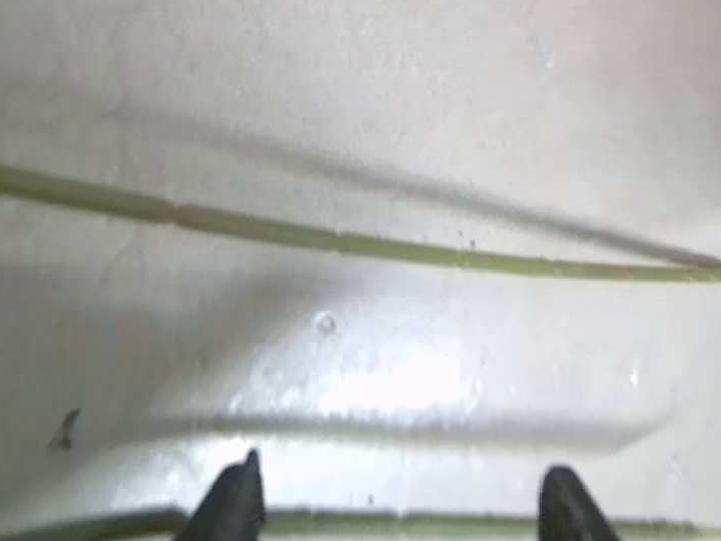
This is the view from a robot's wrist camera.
By my estimate, point (238, 121) is 10.9 centimetres from the camera.
Measured in 3D, the distance from point (96, 343) to point (702, 75) is 14.1 centimetres.
Checking point (702, 75) against point (96, 343), the farther from the camera turns out to be point (702, 75).
The real-world distance between point (455, 305) and point (238, 121) is approximately 5.6 centimetres.
The z-distance from the camera to point (355, 19) is 11.2 centimetres.
Point (487, 369) sits 14.5 centimetres from the camera.
Seen from the camera, point (455, 305) lies at a depth of 13.7 centimetres.
